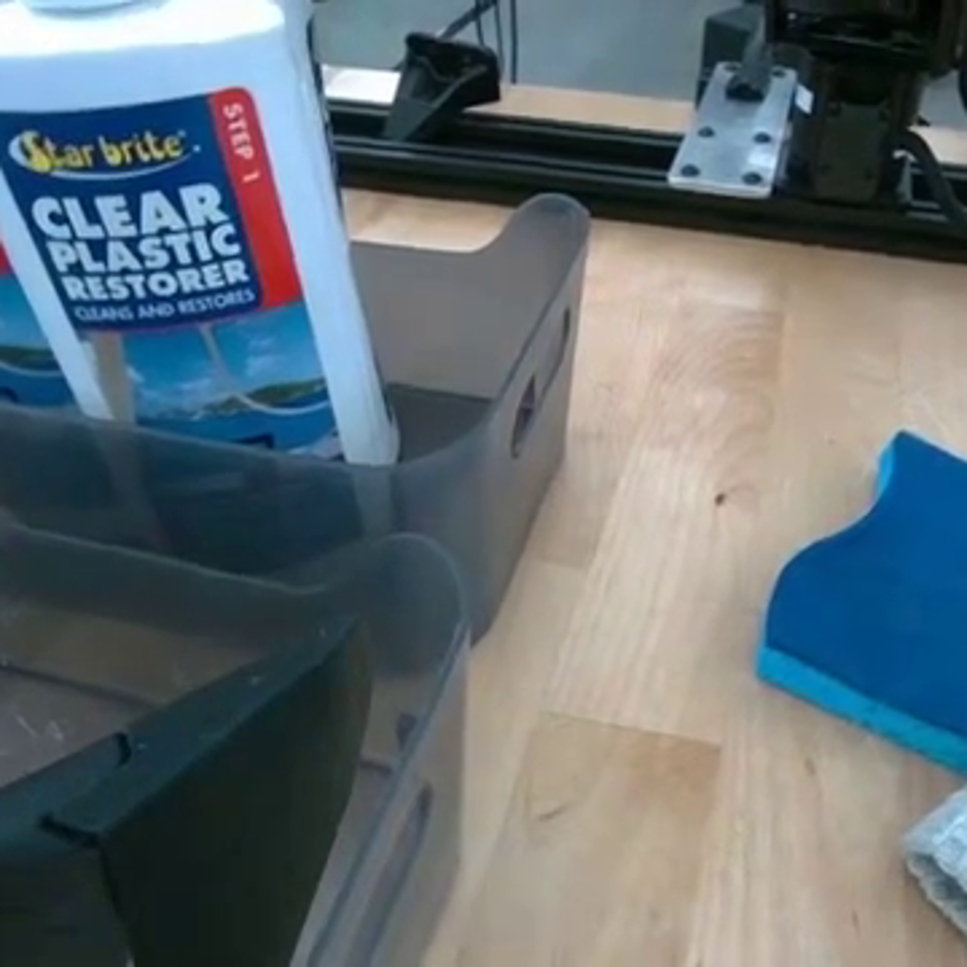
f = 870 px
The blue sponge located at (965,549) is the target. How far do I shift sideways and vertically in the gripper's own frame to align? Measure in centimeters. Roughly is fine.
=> 10 cm right, then 5 cm down
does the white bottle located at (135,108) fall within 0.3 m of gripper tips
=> yes
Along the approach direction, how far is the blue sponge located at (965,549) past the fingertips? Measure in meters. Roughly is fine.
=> 0.14 m
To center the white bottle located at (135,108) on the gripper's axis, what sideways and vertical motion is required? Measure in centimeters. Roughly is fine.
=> 10 cm left, then 7 cm up
